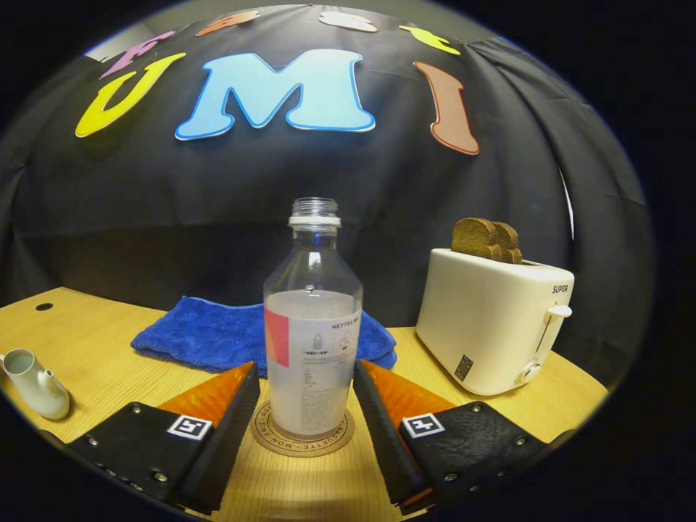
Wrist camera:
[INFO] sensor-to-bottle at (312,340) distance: 0.102 meters
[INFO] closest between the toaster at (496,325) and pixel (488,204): The toaster at (496,325)
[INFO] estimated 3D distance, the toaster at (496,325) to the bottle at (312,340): 0.185 meters
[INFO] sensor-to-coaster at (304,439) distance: 0.115 meters
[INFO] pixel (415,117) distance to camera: 0.361 meters
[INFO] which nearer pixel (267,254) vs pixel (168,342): Pixel (168,342)
